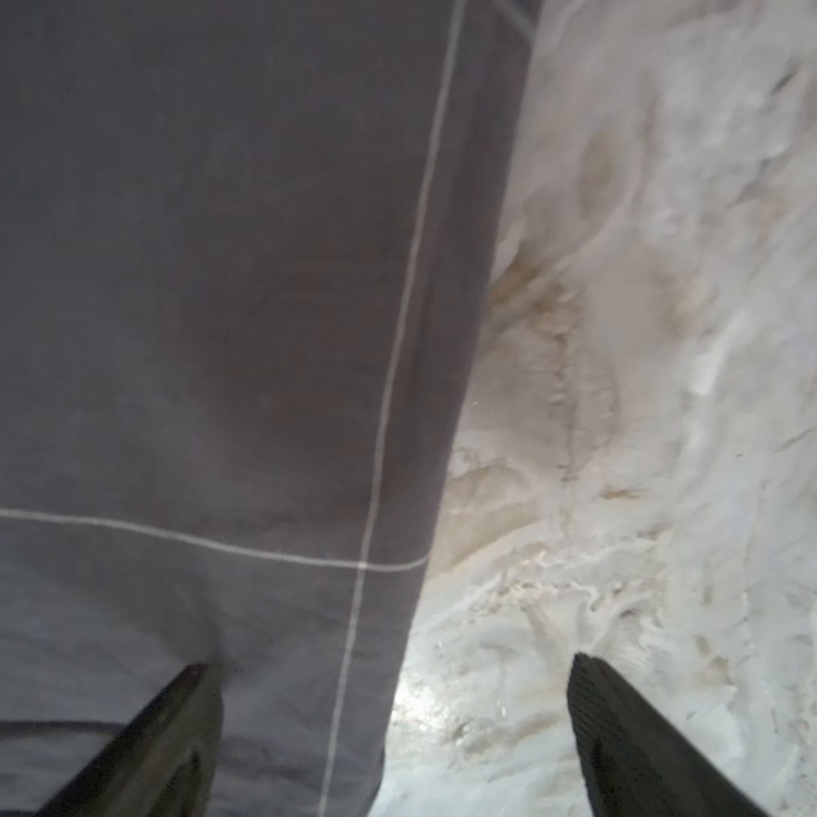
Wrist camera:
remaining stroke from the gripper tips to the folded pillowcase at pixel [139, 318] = 2.1 cm
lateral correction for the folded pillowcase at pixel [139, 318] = Left by 4.8 cm
